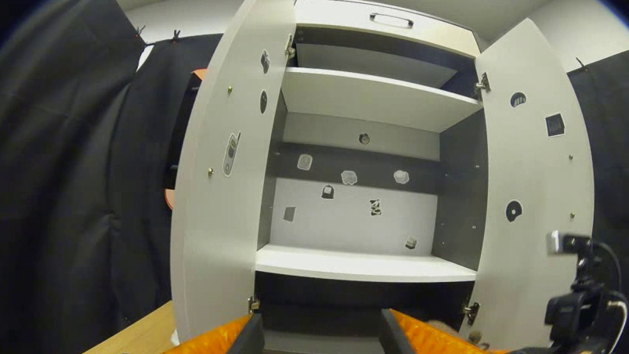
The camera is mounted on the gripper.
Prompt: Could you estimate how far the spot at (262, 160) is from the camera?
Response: Approx. 44.8 centimetres

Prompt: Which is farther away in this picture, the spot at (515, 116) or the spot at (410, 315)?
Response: The spot at (410, 315)

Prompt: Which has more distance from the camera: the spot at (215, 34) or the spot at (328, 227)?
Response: The spot at (215, 34)

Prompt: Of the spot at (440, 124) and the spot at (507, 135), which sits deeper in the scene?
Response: The spot at (440, 124)

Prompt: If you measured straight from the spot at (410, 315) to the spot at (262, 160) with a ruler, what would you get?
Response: Approx. 59.5 centimetres

